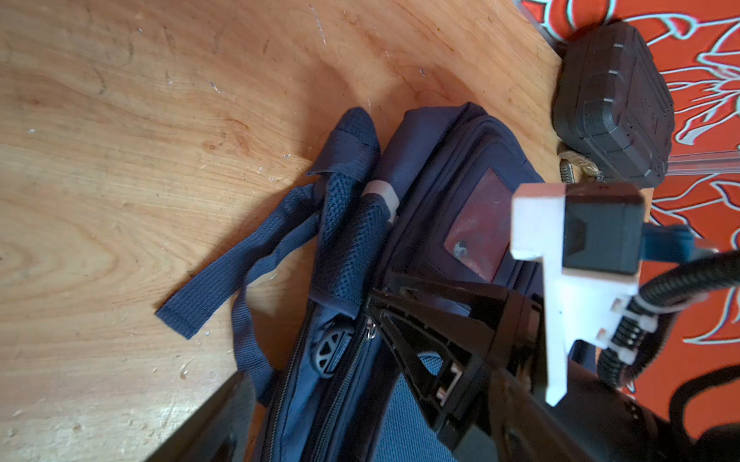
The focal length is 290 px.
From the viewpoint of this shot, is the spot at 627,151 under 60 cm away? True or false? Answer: true
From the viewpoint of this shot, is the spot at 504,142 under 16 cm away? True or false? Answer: false
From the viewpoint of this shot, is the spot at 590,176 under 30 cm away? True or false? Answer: false
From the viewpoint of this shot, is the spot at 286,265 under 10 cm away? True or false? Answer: false
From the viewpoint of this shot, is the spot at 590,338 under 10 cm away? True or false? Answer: false
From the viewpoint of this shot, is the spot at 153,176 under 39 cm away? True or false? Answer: true
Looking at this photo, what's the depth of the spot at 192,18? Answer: 16.8 cm
